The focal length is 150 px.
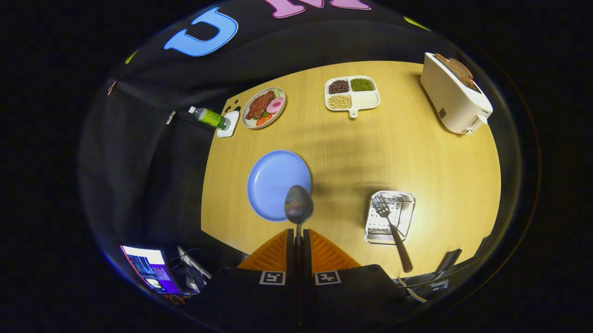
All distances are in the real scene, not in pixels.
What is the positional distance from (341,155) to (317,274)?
0.325 m

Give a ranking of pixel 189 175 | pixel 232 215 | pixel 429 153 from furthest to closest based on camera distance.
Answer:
pixel 189 175 → pixel 232 215 → pixel 429 153

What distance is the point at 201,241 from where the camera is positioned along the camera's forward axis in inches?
34.09

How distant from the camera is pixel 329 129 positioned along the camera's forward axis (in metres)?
0.385

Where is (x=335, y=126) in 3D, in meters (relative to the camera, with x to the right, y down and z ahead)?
(0.093, -0.142, 0.380)

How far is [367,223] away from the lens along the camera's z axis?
277 millimetres

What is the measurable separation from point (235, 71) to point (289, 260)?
2.600 feet

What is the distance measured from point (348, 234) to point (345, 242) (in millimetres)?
24

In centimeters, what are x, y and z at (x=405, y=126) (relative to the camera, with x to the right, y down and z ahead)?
(25.3, -12.6, 28.7)

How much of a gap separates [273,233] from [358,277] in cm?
38.2

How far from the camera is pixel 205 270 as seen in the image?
1.838 ft

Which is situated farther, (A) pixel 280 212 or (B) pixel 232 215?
(B) pixel 232 215

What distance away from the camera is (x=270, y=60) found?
0.455 m

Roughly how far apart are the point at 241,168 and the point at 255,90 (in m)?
0.438

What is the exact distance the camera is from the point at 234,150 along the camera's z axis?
0.552m

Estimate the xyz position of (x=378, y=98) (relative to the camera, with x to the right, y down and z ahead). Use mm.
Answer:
(206, -224, 317)

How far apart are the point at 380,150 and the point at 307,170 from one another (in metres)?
0.183

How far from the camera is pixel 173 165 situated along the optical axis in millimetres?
750

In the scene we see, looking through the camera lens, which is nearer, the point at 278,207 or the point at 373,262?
the point at 373,262

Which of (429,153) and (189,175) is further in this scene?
(189,175)

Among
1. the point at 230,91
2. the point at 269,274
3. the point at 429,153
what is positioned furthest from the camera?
the point at 230,91

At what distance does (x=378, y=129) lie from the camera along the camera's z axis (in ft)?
1.055

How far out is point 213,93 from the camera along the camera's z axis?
661mm
